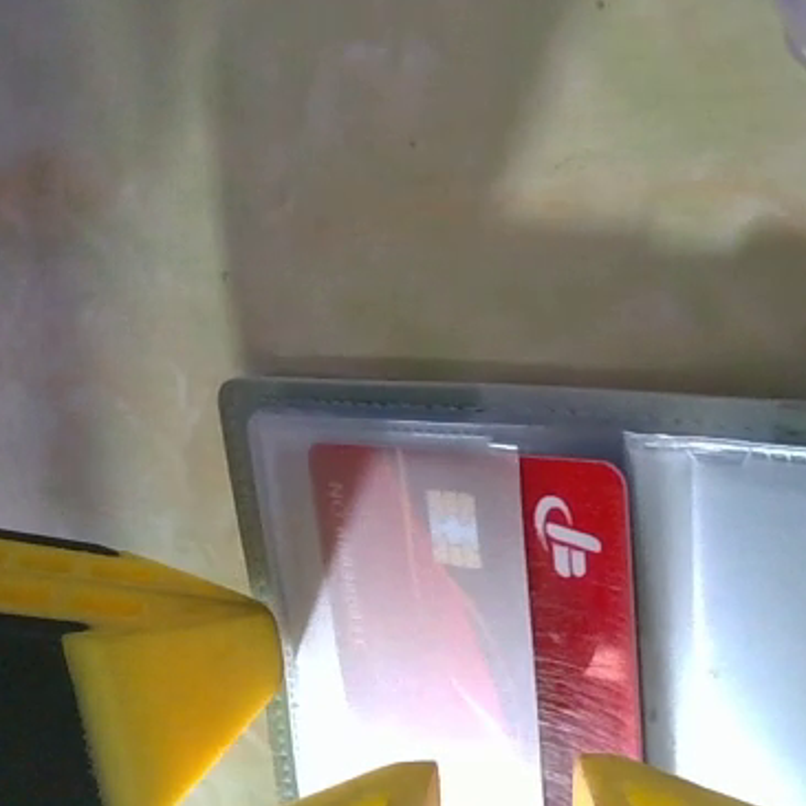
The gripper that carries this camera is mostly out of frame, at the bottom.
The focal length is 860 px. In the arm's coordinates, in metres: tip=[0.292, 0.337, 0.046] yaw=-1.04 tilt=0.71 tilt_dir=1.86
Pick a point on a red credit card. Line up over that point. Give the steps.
Red credit card: at (575, 496)
Spot straight below the gripper: (633, 696)
Error right in the picture ≈ -0.010 m
Error up in the picture ≈ 0.025 m
Picture right, in the arm's axes = (cos(yaw), sin(yaw)) = (cos(-1.04), sin(-1.04)) = (0.506, -0.862)
Picture up, in the arm's axes = (-sin(yaw), cos(yaw)) = (0.862, 0.506)
Move = error right · picture right + error up · picture up = -0.010 · (0.506, -0.862) + 0.025 · (0.862, 0.506) = (0.016, 0.021) m
Goal = tip + move = (0.292, 0.337) + (0.016, 0.021) = (0.308, 0.358) m
Length of the move = √(0.016² + 0.021²) = 0.026 m
Already lined up (within 0.02 m)? 0.026 ≥ 0.02, so no
